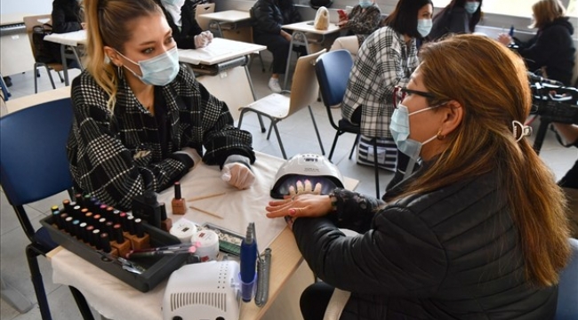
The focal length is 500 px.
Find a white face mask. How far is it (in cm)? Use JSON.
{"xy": [157, 68], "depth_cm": 134.2}
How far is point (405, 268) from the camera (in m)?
0.909
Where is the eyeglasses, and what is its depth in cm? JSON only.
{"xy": [404, 93], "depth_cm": 113.9}
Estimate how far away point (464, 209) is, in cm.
89.3
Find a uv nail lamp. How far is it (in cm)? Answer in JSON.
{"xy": [305, 172], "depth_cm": 127.0}
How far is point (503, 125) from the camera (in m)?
0.946
